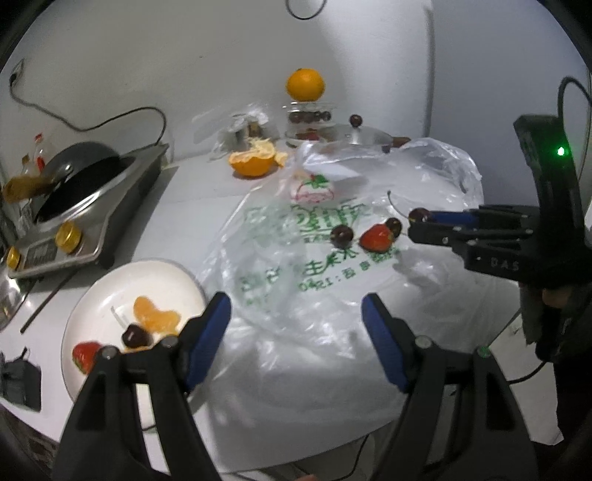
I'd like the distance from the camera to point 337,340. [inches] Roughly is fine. 7 inches
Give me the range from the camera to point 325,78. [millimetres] 574 millimetres
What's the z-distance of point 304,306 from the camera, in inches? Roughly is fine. 8 inches
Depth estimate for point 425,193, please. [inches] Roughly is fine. 10 inches
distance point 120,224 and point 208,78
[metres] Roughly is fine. 0.47 metres
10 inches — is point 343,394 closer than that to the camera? Yes
